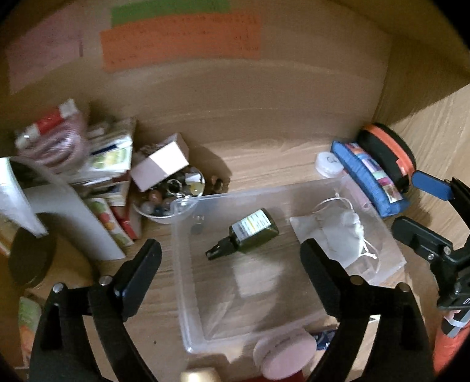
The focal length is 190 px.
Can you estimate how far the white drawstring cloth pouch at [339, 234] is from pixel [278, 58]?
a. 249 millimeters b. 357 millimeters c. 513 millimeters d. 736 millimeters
a
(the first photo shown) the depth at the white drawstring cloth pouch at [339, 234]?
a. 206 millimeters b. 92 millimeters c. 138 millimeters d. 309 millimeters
a
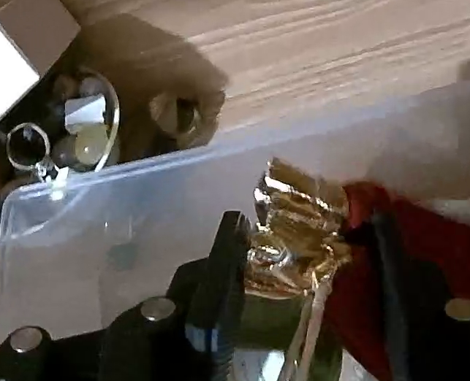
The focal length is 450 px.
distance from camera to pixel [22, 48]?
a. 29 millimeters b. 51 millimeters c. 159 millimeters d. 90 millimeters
c
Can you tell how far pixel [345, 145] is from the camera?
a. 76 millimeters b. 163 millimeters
b
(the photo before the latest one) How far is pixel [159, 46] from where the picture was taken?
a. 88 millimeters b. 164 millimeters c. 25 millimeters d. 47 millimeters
b
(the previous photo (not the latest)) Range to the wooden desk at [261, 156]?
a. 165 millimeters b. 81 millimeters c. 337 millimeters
c
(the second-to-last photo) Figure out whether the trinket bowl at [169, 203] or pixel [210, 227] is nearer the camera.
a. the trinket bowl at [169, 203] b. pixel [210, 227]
a
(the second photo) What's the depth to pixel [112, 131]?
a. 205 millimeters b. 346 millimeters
a
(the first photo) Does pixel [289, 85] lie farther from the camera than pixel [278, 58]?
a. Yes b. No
a
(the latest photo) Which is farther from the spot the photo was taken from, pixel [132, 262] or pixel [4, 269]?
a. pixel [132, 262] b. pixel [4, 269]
a
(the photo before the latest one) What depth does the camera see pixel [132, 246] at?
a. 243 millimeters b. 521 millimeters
a
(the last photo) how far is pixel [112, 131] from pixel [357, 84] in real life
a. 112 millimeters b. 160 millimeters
b
